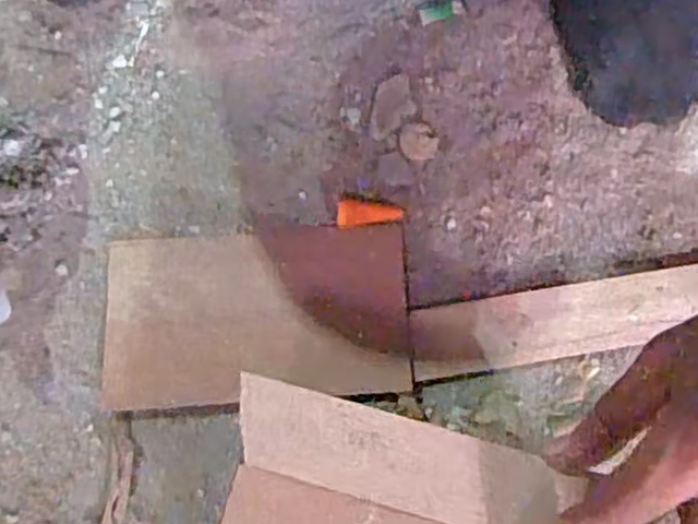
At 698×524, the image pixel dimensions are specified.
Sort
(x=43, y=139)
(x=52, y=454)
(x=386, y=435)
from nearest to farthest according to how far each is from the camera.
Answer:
(x=386, y=435) < (x=52, y=454) < (x=43, y=139)

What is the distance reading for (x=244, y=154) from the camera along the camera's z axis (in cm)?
41.5

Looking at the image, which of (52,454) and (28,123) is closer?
(52,454)

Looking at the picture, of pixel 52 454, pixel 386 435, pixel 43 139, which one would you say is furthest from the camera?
pixel 43 139

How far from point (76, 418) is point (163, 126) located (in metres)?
0.16

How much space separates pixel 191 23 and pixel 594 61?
0.727 ft

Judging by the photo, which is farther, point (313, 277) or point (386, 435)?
point (313, 277)

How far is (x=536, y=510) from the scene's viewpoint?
0.945 ft

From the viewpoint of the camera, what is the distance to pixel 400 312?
386mm

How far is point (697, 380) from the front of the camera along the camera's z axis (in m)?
0.24

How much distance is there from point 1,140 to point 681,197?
36.8 cm

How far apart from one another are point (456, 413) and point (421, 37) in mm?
204

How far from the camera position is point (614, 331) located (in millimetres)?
381

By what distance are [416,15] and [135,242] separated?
0.20m

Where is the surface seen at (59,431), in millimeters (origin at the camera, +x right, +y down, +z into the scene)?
(-146, 85, 384)

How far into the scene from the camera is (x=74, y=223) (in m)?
0.41

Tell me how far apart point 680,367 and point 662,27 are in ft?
0.71

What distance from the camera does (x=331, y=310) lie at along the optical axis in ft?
1.27

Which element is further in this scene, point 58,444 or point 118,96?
point 118,96

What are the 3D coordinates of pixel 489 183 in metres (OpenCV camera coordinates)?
(0.075, -0.042, 0.406)

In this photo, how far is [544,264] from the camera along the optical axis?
0.40m

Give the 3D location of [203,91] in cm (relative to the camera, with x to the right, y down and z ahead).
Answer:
(-8.0, -9.4, 42.3)

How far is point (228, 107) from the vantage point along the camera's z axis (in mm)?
421
